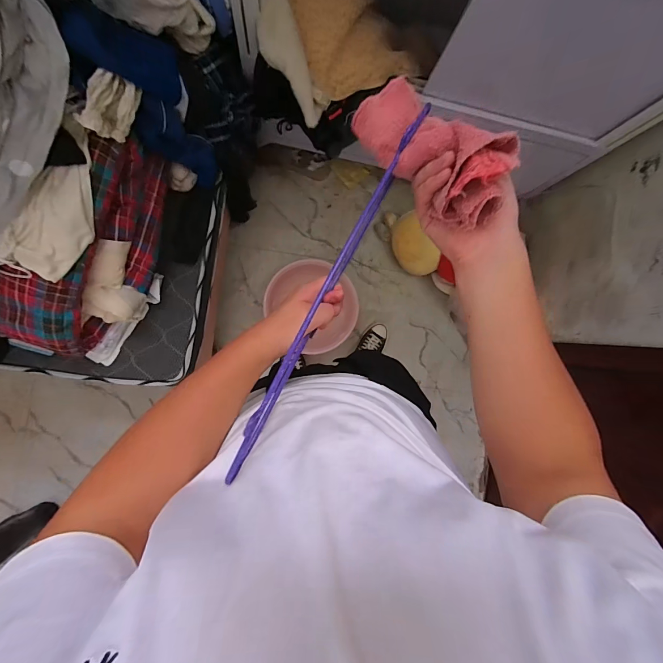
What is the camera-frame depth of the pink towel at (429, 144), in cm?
33.3
